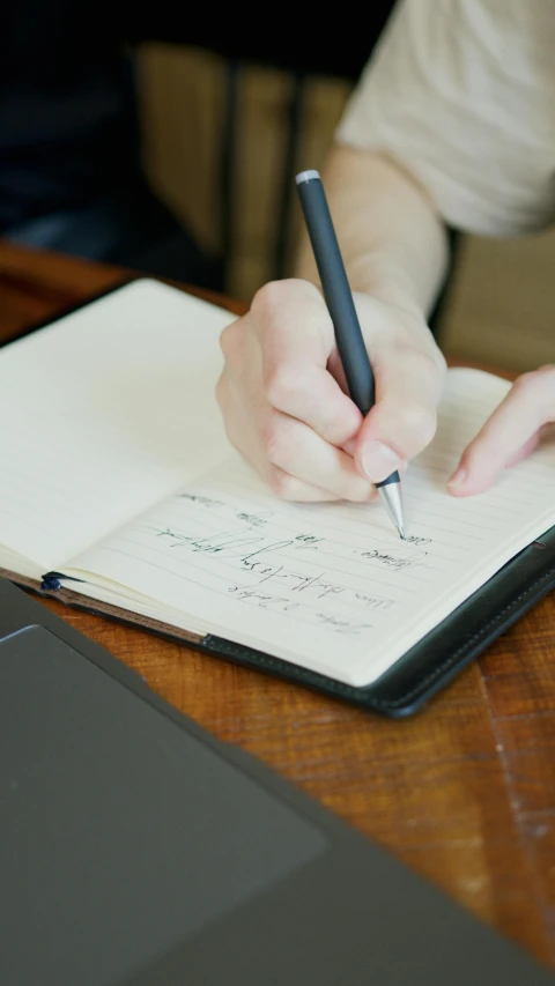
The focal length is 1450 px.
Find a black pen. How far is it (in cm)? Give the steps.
Location: (345, 317)
Opposite edges: (303, 171), (400, 535)
Span in the image = √((400 − 303)² + (535 − 171)²) = 377 px
Real span ≈ 13.0 cm
Depth = focal length × real span / span in the image = 1450 × 13.0 / 377 = 50.0 cm
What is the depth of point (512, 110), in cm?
67.3
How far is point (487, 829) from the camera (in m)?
0.404
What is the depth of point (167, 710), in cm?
43.9
